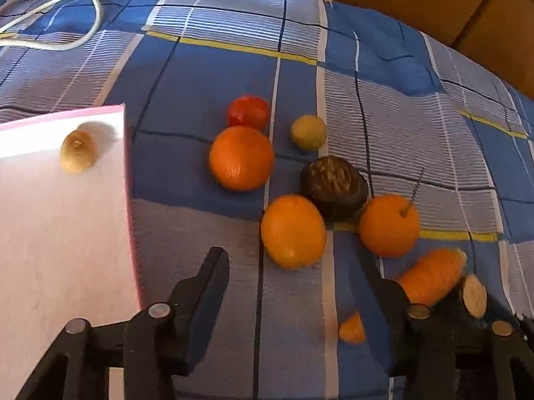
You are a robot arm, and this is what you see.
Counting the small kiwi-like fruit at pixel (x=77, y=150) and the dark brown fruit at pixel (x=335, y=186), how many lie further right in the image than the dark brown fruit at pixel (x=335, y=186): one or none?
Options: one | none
none
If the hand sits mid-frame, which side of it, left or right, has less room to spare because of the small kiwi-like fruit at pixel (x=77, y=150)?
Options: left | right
left
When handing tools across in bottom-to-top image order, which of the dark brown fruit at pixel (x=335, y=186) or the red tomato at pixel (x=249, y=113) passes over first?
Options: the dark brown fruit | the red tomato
the dark brown fruit
